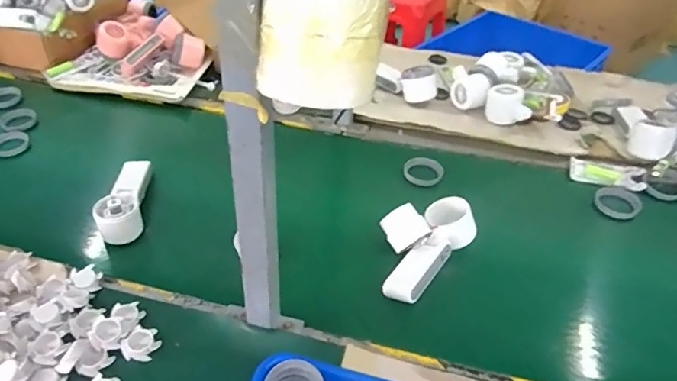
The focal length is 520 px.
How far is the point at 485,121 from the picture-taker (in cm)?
98.2

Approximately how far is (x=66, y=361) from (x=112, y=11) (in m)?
0.980

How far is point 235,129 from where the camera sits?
410 mm

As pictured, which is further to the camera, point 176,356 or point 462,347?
point 462,347

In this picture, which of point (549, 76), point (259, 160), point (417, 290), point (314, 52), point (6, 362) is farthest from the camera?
point (549, 76)

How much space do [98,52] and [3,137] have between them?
30.8 cm

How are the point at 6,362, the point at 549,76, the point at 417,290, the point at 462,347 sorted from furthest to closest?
the point at 549,76 > the point at 462,347 > the point at 417,290 > the point at 6,362

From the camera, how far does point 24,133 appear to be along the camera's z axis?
895 millimetres

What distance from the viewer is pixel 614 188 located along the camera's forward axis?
855 millimetres

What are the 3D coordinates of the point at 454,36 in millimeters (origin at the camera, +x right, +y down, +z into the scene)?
(582, -779, 2730)

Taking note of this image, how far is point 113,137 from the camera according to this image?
3.153 ft

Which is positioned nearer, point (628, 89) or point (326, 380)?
point (326, 380)

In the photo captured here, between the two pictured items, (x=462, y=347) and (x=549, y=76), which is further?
(x=549, y=76)

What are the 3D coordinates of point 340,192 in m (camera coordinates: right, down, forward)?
(0.002, 0.005, 0.899)

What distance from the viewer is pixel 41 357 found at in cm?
52.3

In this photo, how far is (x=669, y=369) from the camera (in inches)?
27.41

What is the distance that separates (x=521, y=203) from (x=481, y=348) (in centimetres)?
24.7

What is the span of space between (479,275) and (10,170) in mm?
828

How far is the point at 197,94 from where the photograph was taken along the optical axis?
102.4cm

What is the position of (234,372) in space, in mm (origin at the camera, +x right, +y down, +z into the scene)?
(-112, 196, 539)

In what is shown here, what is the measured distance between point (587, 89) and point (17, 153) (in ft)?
3.773

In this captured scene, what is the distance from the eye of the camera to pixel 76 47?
1.100 m

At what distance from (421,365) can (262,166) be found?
0.301 metres
